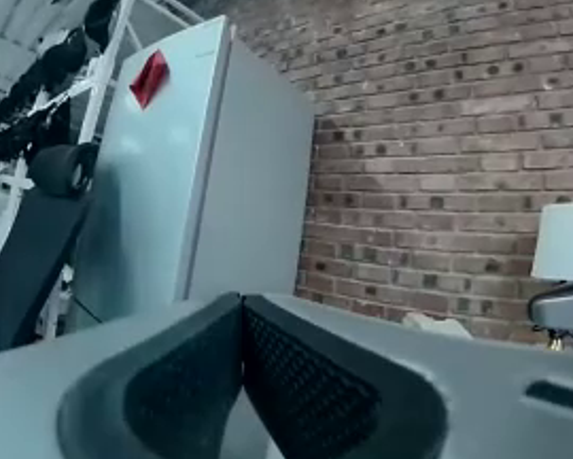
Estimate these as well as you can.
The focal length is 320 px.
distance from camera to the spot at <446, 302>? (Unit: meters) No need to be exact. It's about 0.92 m away.
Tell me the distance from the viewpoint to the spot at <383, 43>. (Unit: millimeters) 1052 mm or so.
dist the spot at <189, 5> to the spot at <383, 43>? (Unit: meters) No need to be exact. roughly 1.50 m
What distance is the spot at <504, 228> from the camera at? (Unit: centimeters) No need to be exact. 85 cm, roughly.
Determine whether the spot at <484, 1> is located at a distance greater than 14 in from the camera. Yes
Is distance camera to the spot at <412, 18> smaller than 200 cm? Yes
